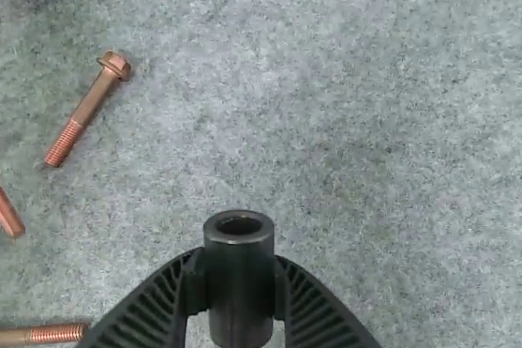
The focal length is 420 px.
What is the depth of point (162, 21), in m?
0.27
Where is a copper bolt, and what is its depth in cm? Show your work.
Position in the image: (115, 71)
Endpoints: (47, 151), (122, 57)
Apparent size = sqrt((122 - 47)^2 + (151 - 57)^2) = 120 px
True size ≈ 7.0 cm
Depth = focal length * true size / apparent size = 420 * 7.0 / 120 = 24.5 cm
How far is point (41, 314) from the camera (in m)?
0.23
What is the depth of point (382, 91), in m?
0.25
